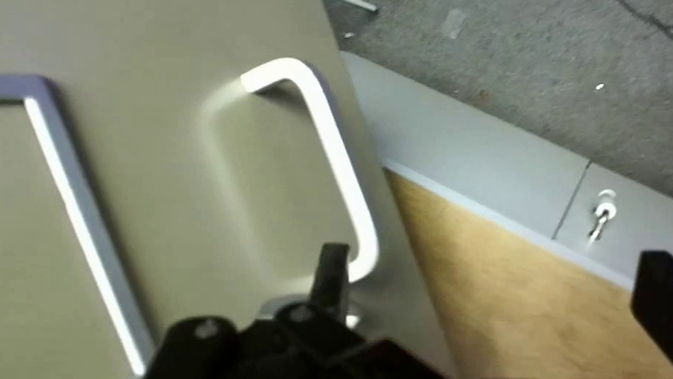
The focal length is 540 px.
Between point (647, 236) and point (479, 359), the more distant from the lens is point (647, 236).
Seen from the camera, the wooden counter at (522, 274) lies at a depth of 406 millimetres.
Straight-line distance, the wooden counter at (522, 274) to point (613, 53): 928 millimetres.
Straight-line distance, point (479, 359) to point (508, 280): 75 millimetres.
